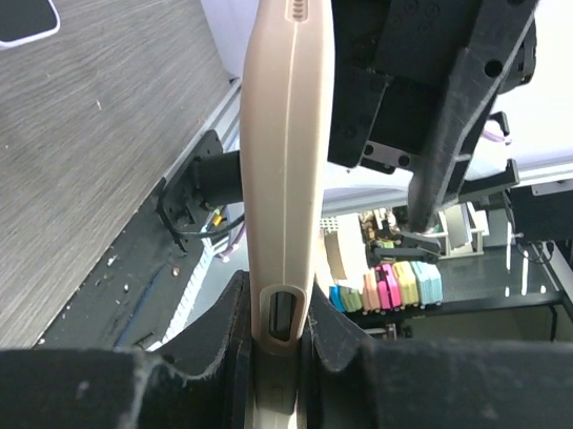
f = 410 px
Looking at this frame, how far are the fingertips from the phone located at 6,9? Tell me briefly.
My estimate: 266 mm.
